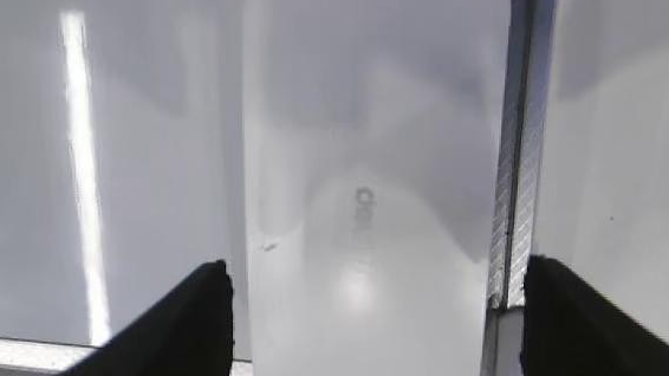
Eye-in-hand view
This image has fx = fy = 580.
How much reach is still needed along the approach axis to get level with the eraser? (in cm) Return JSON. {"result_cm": 3.6}
